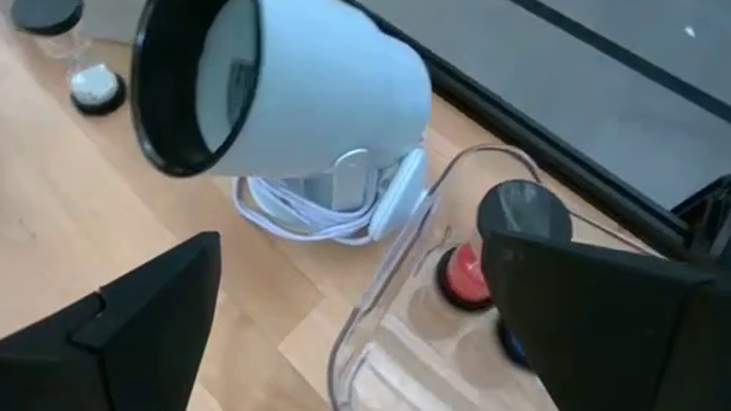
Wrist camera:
The lateral shift required before the jaws line up with the dark round cap at (48, 2) is 193 millimeters left.
